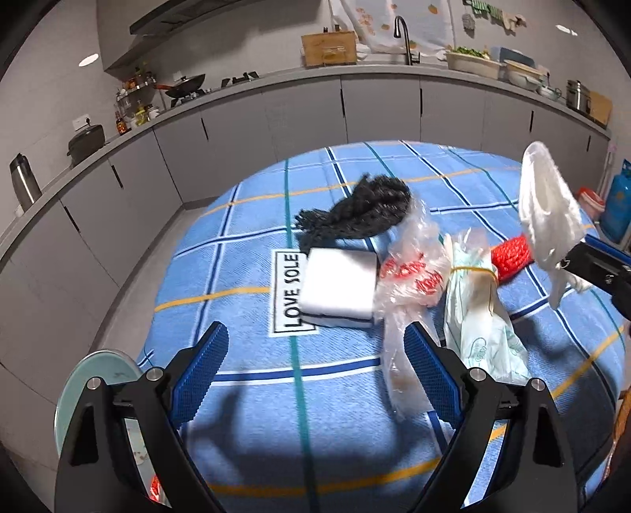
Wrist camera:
The camera's distance to pixel (230, 73) comes out to 1386 millimetres.
The camera's distance to pixel (466, 93) comes out to 926 millimetres.
Pixel (307, 191) has a depth from the camera of 320 millimetres.
Looking through the camera, pixel (387, 347) is about 128 millimetres away.
The range from the camera to pixel (344, 281) is 173 millimetres.
In camera coordinates, pixel (493, 314) has a depth of 114 millimetres.
A string stretched from pixel (387, 347) to pixel (493, 314) would measure 69 millimetres.
From the lens, pixel (483, 133) is about 1068 millimetres away.
